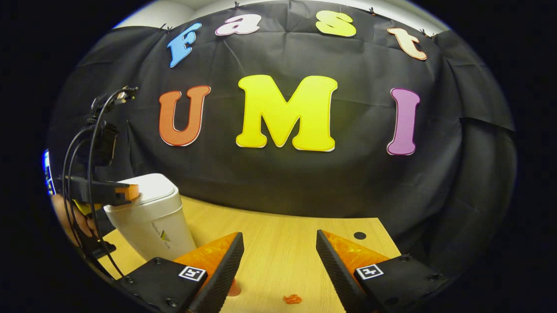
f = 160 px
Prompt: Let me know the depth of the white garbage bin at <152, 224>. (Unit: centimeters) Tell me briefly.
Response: Roughly 22.5 centimetres.

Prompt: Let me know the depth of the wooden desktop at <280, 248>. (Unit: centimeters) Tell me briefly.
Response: Roughly 45.9 centimetres.

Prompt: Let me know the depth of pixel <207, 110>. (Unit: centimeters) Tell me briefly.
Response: Roughly 59.2 centimetres.

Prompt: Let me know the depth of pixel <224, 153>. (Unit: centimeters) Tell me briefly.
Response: Roughly 61.4 centimetres.

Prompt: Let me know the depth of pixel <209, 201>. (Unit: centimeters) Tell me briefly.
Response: Roughly 70.3 centimetres.

